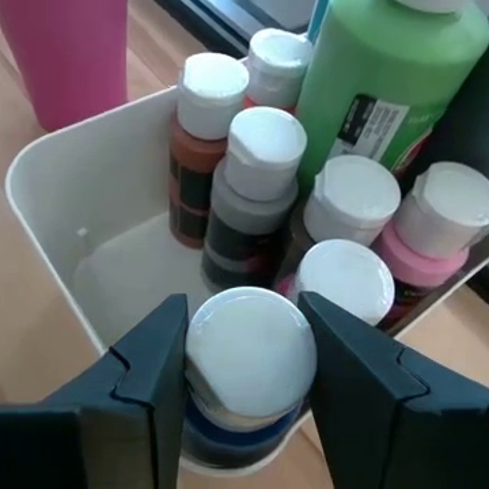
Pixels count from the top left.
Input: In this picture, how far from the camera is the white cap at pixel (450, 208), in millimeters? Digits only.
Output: 140
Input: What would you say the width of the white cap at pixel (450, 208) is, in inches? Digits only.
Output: 1.3
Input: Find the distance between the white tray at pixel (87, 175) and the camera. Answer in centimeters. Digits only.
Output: 19.5
